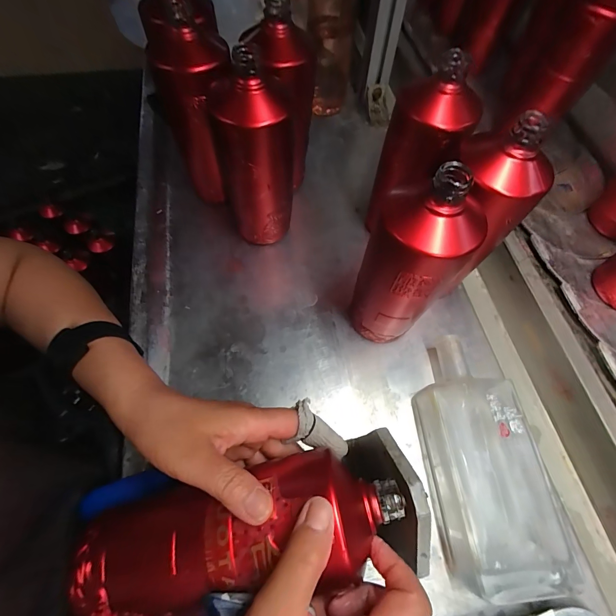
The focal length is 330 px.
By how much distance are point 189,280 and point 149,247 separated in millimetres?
73

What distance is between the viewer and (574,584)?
269 mm

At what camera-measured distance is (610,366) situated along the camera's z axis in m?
0.368

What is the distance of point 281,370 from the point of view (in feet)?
1.242

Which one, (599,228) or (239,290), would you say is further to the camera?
(599,228)

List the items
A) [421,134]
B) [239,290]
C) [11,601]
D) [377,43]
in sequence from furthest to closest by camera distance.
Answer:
[377,43] > [239,290] > [421,134] > [11,601]

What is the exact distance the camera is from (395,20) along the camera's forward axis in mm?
550

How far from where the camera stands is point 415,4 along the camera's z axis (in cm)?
78.2

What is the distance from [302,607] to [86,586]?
0.459 feet

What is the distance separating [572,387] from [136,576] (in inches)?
17.23

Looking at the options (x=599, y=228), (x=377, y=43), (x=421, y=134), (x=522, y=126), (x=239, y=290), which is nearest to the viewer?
(x=522, y=126)

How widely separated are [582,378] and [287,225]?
0.380 m

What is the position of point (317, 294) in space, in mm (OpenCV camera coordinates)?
(12, -17, 428)

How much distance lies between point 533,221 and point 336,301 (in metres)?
0.302

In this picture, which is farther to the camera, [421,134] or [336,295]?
[336,295]

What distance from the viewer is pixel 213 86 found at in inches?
13.05

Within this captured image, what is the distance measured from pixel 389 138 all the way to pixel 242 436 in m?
0.341

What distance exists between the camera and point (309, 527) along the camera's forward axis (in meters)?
0.181

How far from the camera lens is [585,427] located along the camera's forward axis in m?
0.354

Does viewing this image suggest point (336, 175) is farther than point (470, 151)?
Yes

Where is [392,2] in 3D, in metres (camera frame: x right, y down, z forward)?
(0.138, -0.498, 0.541)

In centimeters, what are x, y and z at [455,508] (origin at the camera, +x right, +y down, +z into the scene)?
(13.3, 18.1, 30.0)

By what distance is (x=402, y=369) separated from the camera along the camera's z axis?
389 millimetres
